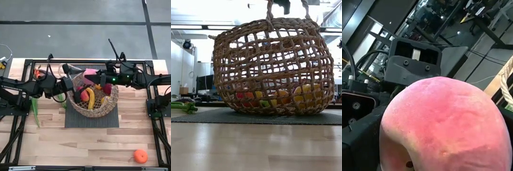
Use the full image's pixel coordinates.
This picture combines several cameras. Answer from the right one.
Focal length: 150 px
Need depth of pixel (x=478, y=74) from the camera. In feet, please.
Approximately 8.5 ft.
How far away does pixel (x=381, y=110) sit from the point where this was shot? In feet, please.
Approximately 0.3 ft.
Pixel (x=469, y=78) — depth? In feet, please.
Approximately 9.0 ft.
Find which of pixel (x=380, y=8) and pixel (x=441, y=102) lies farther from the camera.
Pixel (x=380, y=8).
